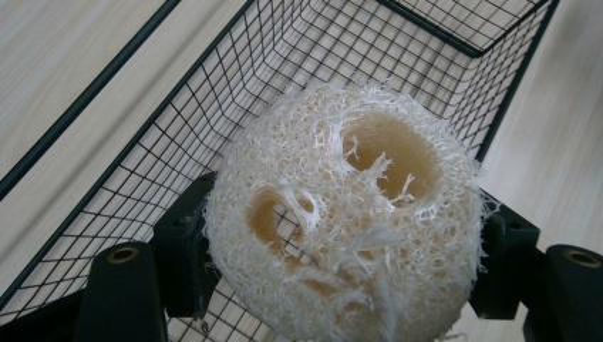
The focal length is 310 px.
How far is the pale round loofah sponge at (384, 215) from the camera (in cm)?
5.7
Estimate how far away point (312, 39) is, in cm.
25.3
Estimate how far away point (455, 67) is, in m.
0.259
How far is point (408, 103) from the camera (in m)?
0.062
